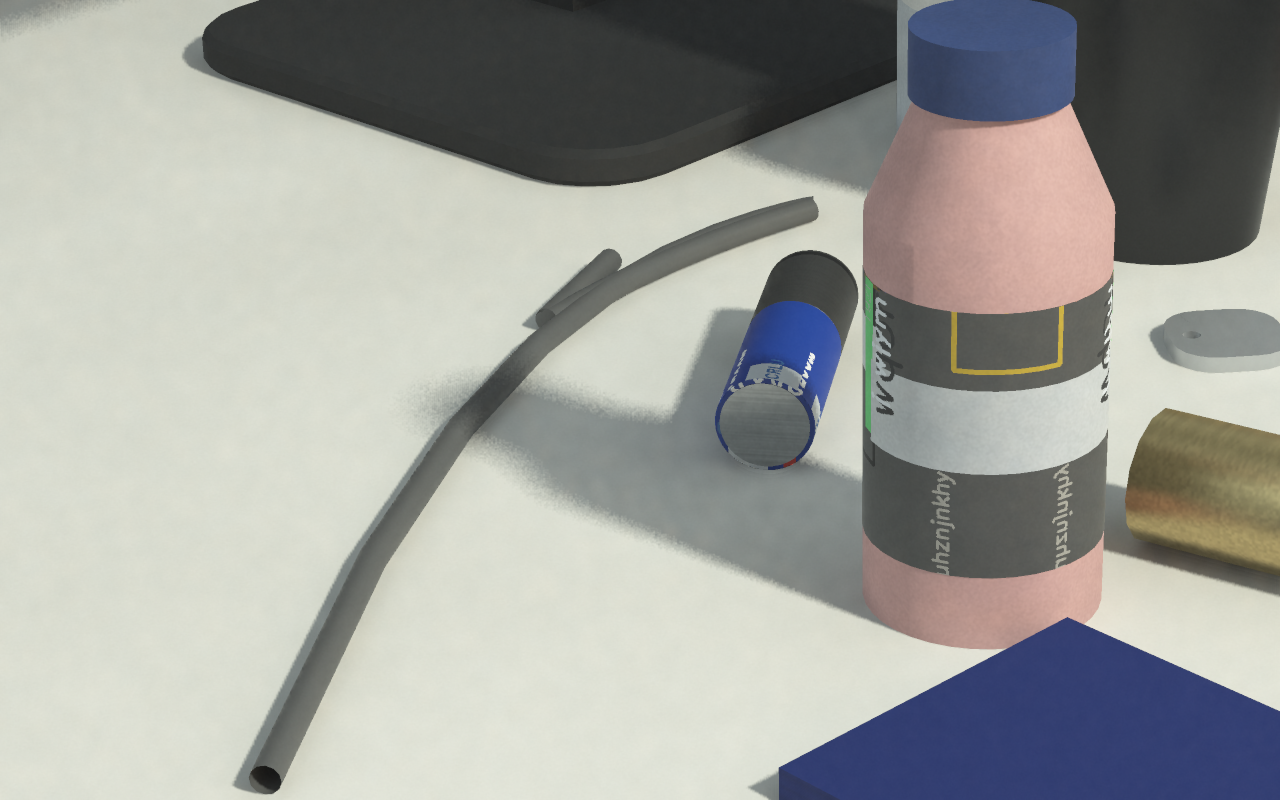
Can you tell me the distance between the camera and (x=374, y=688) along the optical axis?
0.62m

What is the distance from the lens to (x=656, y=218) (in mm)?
823

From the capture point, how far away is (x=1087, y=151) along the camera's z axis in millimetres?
601

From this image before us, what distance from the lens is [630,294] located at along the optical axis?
0.78 m

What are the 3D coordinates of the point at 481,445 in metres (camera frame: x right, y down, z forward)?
(-0.034, 0.010, 0.709)

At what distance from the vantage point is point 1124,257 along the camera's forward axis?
0.79m

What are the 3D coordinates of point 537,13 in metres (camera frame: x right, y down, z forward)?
(-0.029, -0.108, 0.938)

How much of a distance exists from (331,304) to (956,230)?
228 millimetres

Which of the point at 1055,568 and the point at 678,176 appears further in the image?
the point at 678,176

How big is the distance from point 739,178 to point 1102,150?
10.7 centimetres

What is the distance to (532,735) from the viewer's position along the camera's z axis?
599 mm

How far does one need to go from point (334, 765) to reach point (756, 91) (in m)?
0.33

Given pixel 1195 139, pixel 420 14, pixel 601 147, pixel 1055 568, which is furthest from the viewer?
pixel 420 14

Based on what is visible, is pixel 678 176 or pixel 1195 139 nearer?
pixel 1195 139

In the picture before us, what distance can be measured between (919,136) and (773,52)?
1.018 ft

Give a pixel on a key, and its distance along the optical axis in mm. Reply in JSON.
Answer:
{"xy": [1223, 340], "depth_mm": 739}

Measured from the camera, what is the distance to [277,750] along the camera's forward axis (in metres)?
0.59

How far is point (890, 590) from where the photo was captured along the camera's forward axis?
2.063 feet
